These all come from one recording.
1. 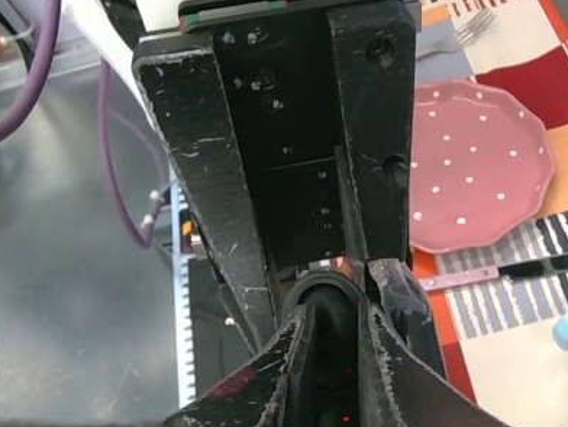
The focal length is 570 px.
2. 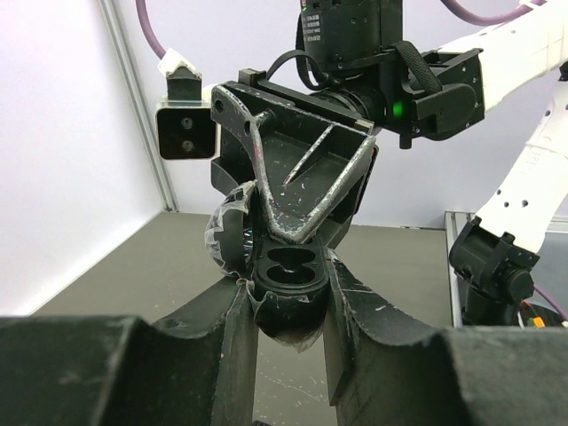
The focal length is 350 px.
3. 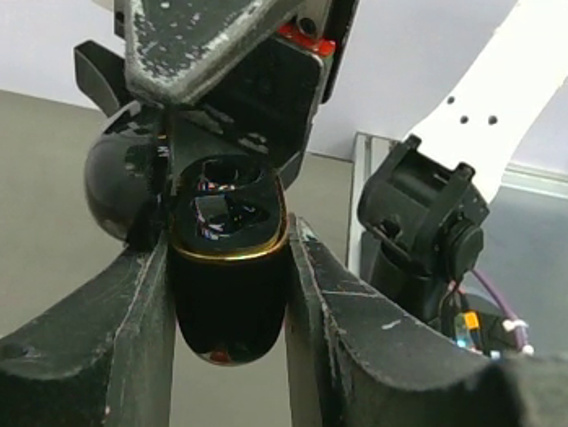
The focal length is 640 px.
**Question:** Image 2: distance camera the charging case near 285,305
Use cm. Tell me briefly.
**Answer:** Maybe 9.9 centimetres.

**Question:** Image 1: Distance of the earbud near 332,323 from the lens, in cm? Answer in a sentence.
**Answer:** Its depth is about 14.0 centimetres.

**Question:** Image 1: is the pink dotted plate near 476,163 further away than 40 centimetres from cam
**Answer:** yes

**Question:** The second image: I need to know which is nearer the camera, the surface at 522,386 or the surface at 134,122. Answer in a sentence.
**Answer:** The nearer one is the surface at 522,386.

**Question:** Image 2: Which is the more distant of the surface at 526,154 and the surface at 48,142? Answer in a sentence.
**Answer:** The surface at 48,142 is the farther one.

